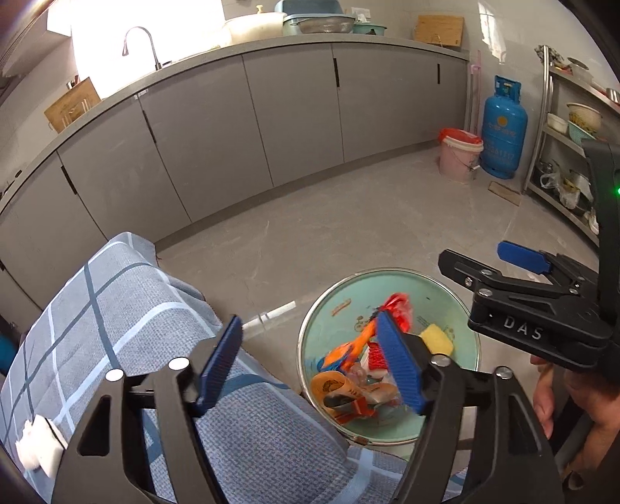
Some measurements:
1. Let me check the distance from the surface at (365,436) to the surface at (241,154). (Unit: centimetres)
102.9 centimetres
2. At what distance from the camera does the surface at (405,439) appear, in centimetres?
16.7 centimetres
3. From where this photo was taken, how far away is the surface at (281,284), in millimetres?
823 millimetres
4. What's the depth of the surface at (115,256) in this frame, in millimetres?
260 millimetres
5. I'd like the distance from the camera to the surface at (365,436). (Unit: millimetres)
178 millimetres
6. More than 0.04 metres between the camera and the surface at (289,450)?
yes
